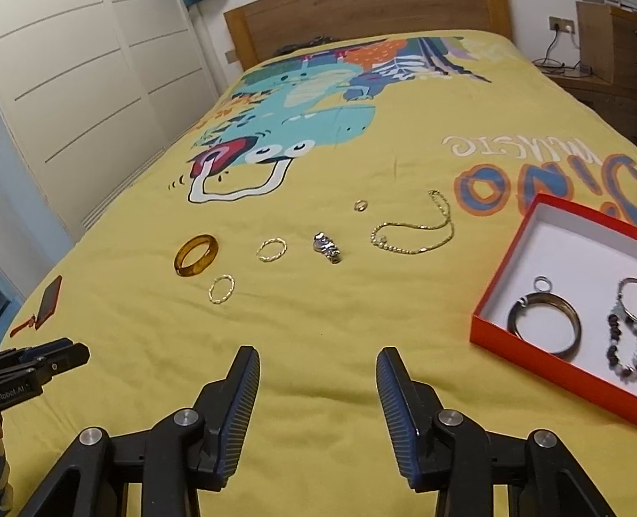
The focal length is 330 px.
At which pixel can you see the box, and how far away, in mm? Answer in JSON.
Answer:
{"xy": [571, 371], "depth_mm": 180}

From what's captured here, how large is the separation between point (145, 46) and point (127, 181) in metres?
0.764

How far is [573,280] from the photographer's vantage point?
0.261 m

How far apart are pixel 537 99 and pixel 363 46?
876mm

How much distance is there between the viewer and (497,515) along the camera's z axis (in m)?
0.140

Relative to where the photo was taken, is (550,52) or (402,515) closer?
(402,515)

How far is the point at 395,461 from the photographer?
0.655 feet

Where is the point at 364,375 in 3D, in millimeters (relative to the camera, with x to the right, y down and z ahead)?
(39, 98, 262)

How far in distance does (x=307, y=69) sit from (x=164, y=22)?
985 millimetres

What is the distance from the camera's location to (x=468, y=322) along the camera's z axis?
270 millimetres

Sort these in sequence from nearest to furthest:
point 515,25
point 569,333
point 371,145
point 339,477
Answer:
point 339,477 → point 569,333 → point 371,145 → point 515,25

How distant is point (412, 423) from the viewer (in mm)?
75

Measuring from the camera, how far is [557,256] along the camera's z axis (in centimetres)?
28.9

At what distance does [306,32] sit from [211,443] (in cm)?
194.3

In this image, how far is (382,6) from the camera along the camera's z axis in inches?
51.66

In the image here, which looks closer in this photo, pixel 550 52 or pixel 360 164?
pixel 360 164

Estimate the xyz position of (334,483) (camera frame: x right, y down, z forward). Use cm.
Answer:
(1.2, 16.3, 19.9)

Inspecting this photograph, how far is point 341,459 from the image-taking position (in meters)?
0.212
